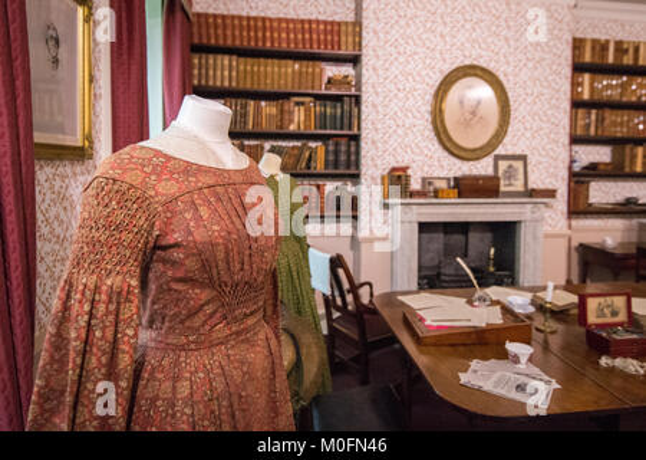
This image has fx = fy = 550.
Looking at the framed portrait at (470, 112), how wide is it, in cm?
About 51.9 centimetres.
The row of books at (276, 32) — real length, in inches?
My estimate is 40.6 inches.
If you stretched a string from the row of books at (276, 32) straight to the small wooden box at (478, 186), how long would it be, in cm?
159.1 centimetres
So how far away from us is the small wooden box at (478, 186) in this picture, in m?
The small wooden box at (478, 186) sits about 3.509 metres away.
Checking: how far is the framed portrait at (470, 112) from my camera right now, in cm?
Around 366.4 centimetres.
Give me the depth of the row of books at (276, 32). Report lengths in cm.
About 336.4 centimetres from the camera.
